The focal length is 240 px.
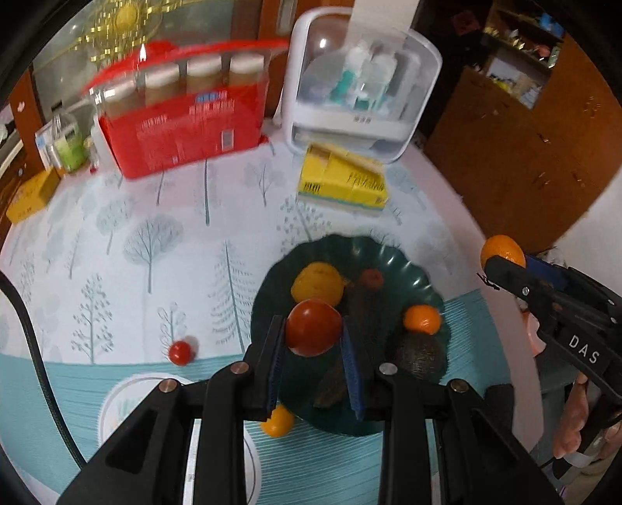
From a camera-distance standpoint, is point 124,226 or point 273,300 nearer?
point 273,300

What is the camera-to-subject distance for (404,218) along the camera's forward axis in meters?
0.379

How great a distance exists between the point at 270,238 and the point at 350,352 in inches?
9.62

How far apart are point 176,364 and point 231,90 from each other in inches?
14.65

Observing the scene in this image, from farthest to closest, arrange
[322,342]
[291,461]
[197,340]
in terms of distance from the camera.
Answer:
1. [197,340]
2. [291,461]
3. [322,342]

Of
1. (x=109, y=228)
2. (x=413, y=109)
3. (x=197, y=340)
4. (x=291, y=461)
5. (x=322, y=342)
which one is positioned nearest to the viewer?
(x=322, y=342)

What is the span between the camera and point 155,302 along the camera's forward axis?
0.794 ft

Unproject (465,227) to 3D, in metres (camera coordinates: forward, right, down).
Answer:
(0.406, 0.314, -0.073)

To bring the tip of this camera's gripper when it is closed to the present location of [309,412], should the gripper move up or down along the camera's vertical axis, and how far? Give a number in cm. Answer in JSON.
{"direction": "down", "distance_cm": 10.6}

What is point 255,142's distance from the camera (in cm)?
40.4

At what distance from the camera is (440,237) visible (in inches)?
14.74

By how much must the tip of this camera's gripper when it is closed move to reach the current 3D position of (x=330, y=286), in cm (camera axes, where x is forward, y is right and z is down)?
(10.5, 2.1, -1.2)

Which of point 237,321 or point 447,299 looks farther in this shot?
point 447,299

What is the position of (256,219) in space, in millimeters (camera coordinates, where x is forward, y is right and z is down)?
(328, -74, -62)

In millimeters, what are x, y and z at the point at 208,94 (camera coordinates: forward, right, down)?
(265, -148, -249)

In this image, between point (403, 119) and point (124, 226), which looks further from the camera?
point (403, 119)

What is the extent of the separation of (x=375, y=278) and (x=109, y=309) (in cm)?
33.9

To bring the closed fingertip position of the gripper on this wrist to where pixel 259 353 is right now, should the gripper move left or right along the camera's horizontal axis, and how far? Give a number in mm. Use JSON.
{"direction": "left", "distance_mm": 20}

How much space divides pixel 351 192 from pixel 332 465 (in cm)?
34.9

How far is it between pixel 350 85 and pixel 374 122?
90mm

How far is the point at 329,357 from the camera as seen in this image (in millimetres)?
243

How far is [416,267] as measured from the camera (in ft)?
0.974

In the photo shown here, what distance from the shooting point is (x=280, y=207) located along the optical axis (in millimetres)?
346

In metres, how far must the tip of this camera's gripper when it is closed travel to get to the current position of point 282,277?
0.139

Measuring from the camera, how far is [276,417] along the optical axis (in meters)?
0.184

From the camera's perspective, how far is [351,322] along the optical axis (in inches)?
4.41

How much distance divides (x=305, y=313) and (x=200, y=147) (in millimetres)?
374
